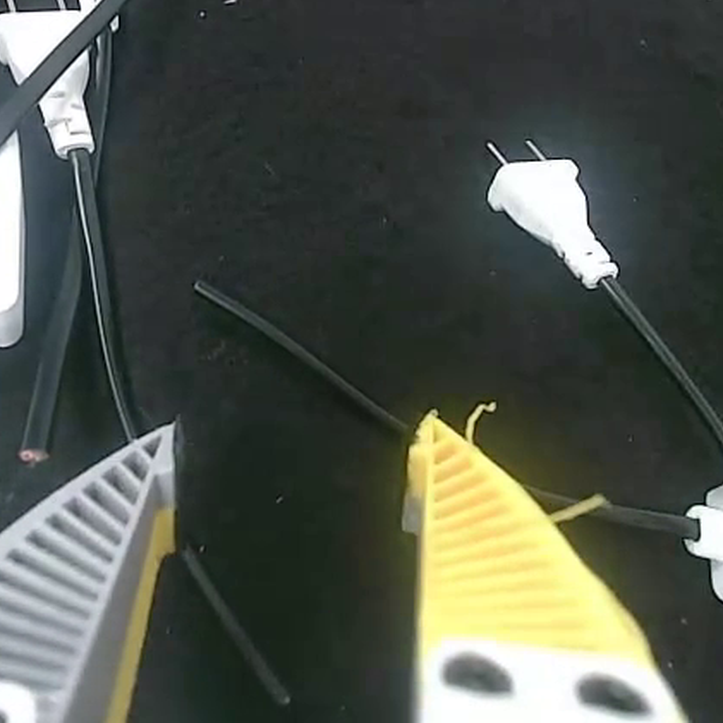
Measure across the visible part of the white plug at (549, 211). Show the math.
True size ≈ 2.0 cm
Endpoints: (530, 235), (576, 179)
Size in pixels = √((576 - 530)² + (235 - 179)²) = 72 px
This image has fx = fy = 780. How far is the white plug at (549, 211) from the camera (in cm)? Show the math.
Depth = focal length · true size / size in pixels = 780 · 2.0 / 72 = 21.7 cm
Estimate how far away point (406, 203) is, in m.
0.215
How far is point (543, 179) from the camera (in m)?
0.213
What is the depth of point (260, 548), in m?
0.167
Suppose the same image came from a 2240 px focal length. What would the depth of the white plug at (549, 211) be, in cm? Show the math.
Depth = focal length · true size / size in pixels = 2240 · 2.0 / 72 = 62.2 cm
